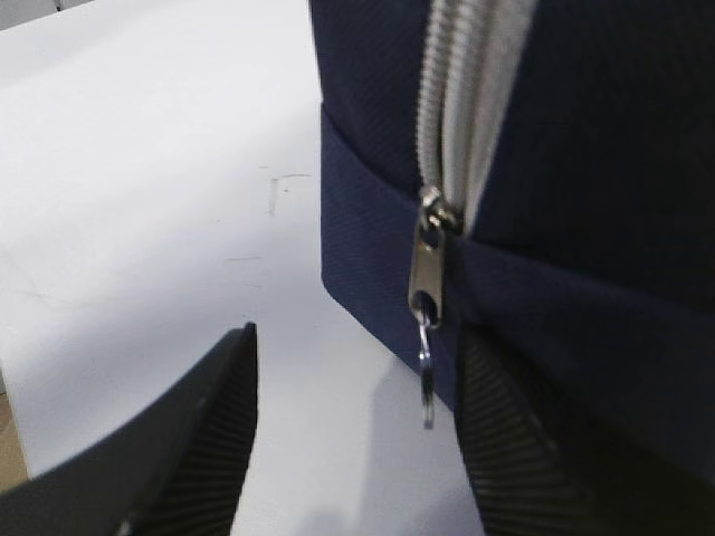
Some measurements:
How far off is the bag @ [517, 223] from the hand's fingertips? That's about 4.9 centimetres.
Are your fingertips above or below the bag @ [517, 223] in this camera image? The fingertips appear below the bag @ [517, 223] in the camera image.
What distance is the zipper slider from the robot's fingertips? 3.7 centimetres.
